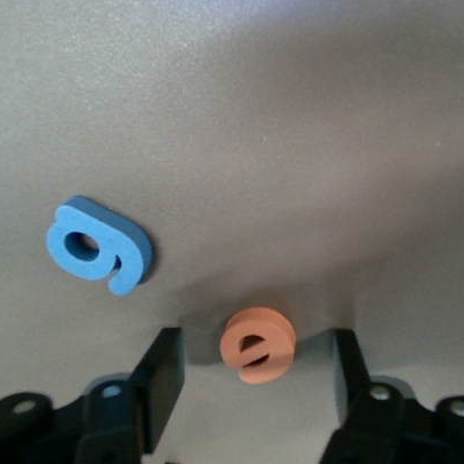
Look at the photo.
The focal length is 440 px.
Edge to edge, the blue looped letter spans 33 mm.
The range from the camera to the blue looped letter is 141 mm.
